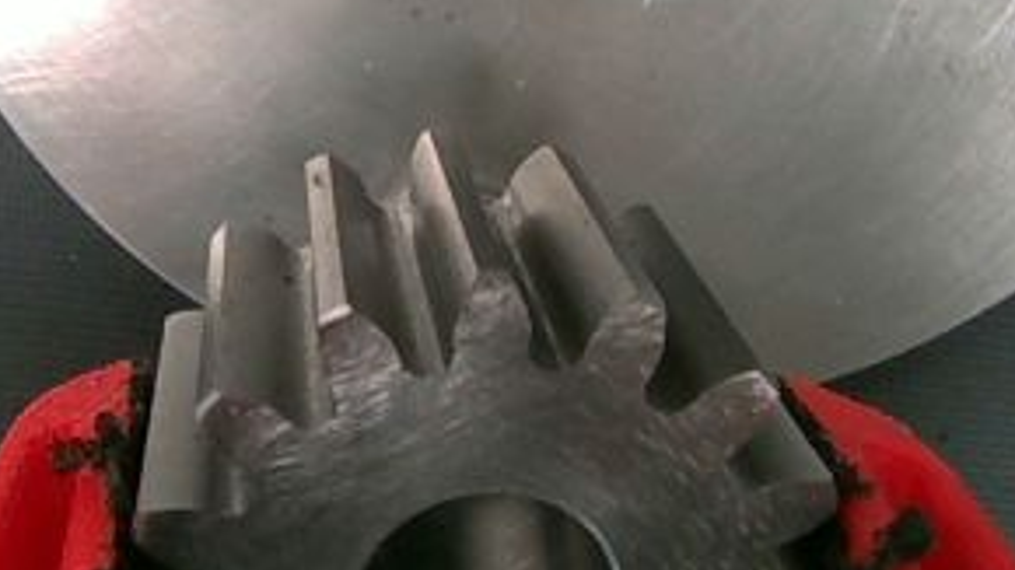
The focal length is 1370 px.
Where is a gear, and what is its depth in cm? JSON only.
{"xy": [481, 466], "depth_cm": 7.8}
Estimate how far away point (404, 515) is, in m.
0.08
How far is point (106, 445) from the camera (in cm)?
8.2
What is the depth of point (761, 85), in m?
0.12
